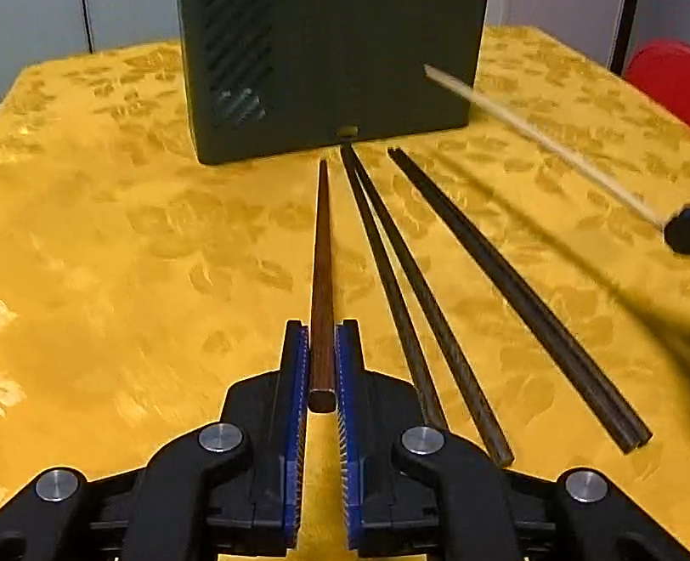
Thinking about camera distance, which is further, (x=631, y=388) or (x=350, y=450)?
(x=631, y=388)

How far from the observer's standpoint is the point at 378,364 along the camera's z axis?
8.85 inches

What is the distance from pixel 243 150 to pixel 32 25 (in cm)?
81.4

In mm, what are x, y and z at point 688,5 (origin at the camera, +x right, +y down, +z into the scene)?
(1441, -1059, 1576)

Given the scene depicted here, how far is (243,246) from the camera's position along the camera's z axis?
0.277m

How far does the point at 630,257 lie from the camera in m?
0.282

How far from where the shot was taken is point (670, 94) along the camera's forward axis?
2.418ft

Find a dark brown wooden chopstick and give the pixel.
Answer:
(325,249)

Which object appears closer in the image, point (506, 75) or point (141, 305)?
point (141, 305)

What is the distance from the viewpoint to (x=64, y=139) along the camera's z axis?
0.354 m

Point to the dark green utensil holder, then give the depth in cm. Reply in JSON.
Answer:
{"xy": [336, 70], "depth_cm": 31.6}

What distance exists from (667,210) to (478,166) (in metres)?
0.145

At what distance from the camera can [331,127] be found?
1.136ft

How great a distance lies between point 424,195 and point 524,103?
7.52 inches

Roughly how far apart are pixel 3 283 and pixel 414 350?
217 mm

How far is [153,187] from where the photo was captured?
0.313 metres

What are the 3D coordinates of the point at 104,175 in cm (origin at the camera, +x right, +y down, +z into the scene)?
(-16.2, -6.8, 32.0)

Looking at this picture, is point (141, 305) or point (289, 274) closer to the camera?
point (141, 305)

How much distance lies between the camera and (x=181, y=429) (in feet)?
0.638
